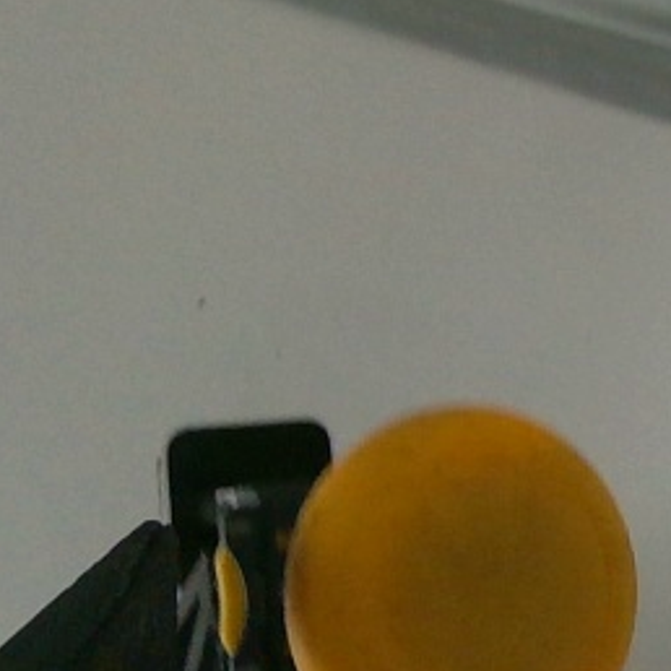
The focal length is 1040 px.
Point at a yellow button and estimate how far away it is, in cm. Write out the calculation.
Location: (459, 607)
Endpoints: (287, 599), (635, 599)
Size in the image = 635 - 287 = 348 px
True size ≈ 3.7 cm
Distance = focal length * true size / size in the image = 1040 * 3.7 / 348 = 11.1 cm
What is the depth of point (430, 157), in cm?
81.7
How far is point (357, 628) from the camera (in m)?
0.106
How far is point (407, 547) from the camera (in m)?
0.108
